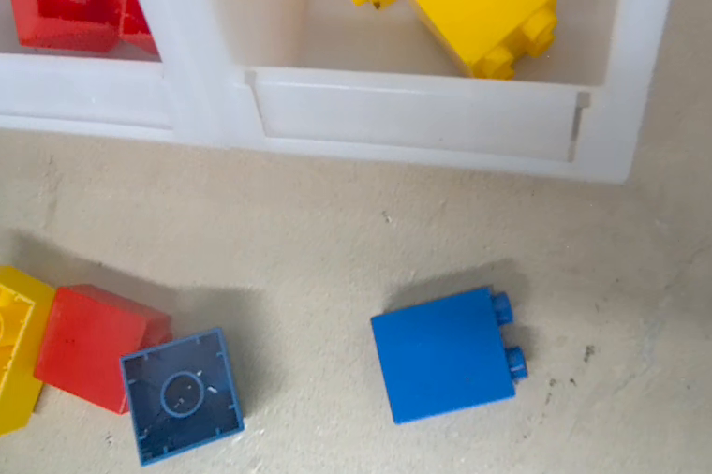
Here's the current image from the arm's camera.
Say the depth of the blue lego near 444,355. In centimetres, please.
The camera is 19.3 cm from the blue lego near 444,355.
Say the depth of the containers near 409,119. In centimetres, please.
The camera is 17.7 cm from the containers near 409,119.
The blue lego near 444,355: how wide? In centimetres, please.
I'd estimate 3.8 cm.
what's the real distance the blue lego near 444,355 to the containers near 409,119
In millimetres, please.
Approximately 69 mm.
